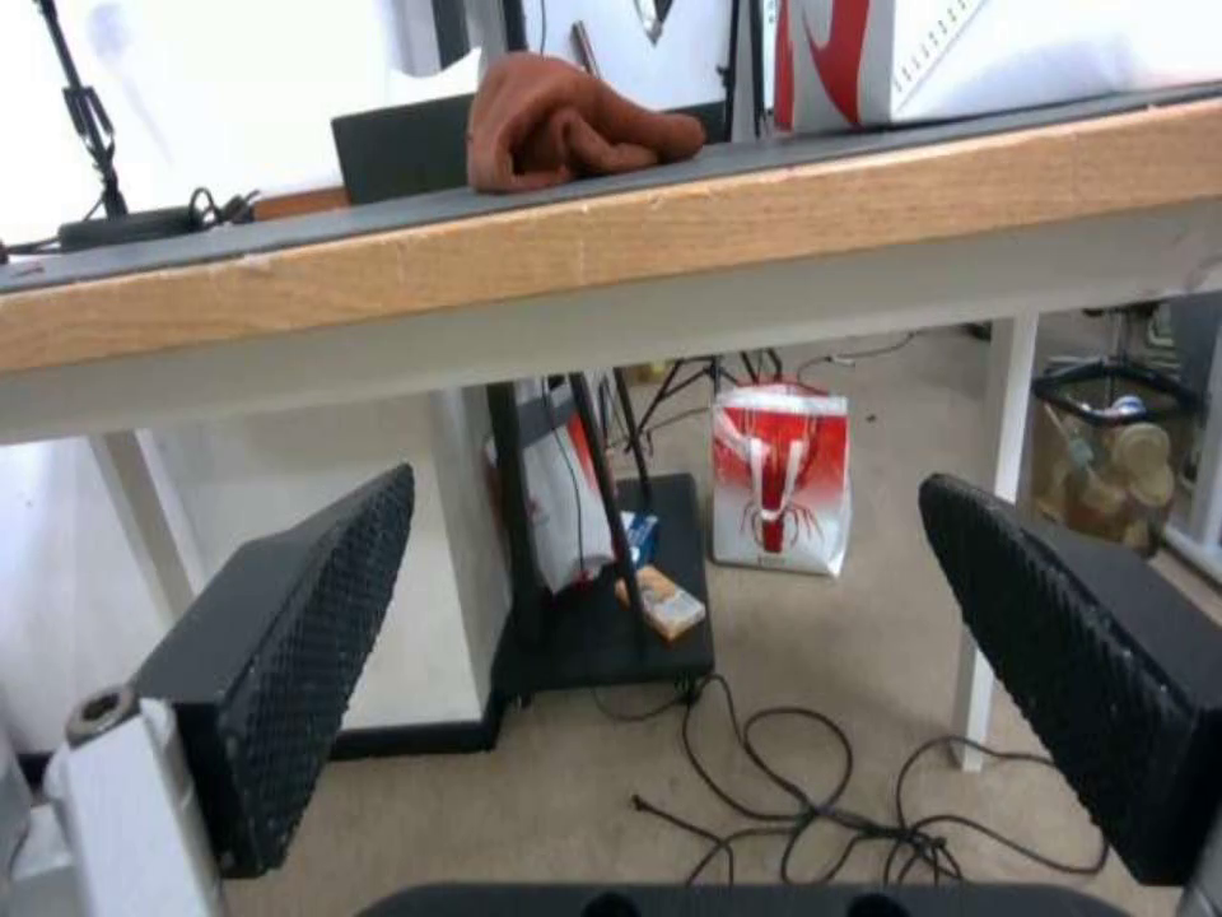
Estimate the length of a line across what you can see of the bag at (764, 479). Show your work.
True size ≈ 28.6 cm
Edges: (714, 479), (848, 479)
Size in pixels = 848 - 714 = 134 px
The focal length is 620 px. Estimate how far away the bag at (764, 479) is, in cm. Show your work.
Depth = focal length · true size / size in pixels = 620 · 28.6 / 134 = 132.3 cm
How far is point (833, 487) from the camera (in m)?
1.35
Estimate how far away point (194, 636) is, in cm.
7.8
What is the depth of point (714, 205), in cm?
23.4
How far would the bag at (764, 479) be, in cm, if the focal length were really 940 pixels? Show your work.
Depth = focal length · true size / size in pixels = 940 · 28.6 / 134 = 200.6 cm
